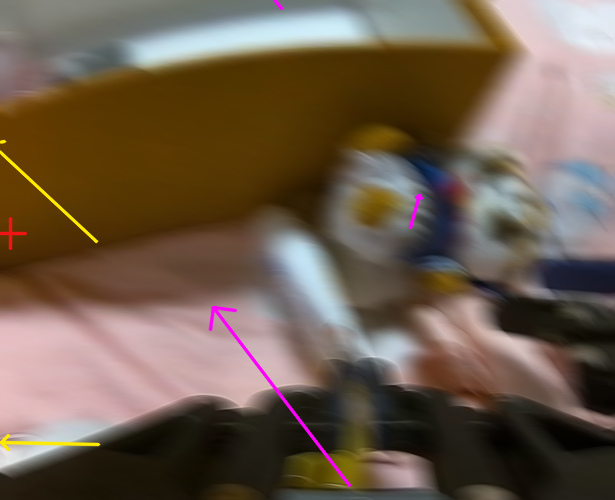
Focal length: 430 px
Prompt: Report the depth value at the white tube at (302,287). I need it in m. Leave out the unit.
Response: 0.19

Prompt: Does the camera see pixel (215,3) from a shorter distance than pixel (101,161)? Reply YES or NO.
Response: NO

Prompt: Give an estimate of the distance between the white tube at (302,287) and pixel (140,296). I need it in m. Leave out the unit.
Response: 0.09

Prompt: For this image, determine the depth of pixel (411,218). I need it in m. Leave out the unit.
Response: 0.18

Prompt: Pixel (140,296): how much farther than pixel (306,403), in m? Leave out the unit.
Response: 0.12

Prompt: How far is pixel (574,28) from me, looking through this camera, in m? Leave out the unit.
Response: 0.36

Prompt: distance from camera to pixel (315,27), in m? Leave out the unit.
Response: 0.32

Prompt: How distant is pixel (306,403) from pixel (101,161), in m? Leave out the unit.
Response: 0.13

